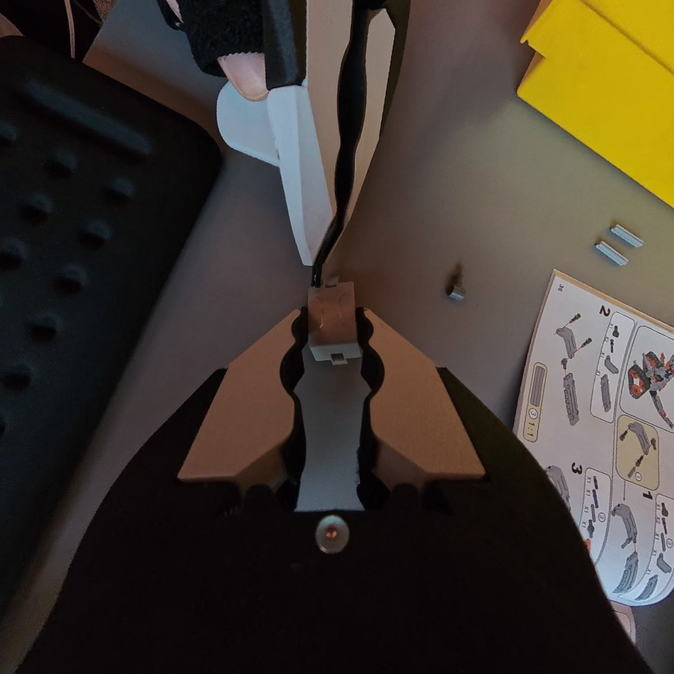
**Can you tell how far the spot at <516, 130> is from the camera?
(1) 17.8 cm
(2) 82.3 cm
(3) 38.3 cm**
1

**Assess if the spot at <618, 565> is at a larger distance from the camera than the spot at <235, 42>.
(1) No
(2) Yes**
2

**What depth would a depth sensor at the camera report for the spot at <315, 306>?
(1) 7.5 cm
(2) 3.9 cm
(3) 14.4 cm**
3

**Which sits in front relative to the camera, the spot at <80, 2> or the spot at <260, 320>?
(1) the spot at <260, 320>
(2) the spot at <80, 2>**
1

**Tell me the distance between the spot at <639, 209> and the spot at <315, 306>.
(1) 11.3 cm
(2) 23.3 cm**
2

